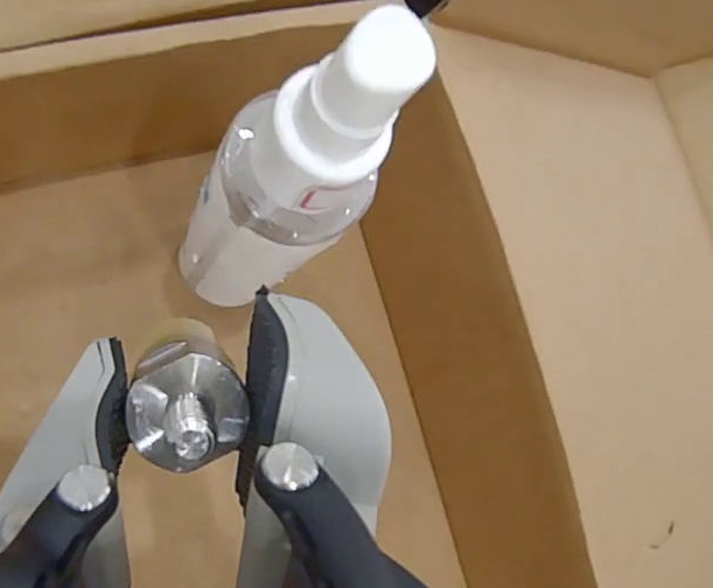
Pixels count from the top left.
- the spot at column 683, row 202 depth from viewpoint: 332 mm
- closer one (the upright white-capped spray bottle at pixel column 309, row 151, the spot at column 582, row 261): The upright white-capped spray bottle at pixel column 309, row 151
- more remote of the spot at column 356, row 111 and the spot at column 627, row 180: The spot at column 627, row 180
- distant one of the spot at column 627, row 372, the spot at column 301, row 179: The spot at column 627, row 372
- distance between the spot at column 582, row 261 and the upright white-capped spray bottle at pixel column 309, row 151: 143 mm
- the spot at column 441, row 140 z distance from camera: 205 mm
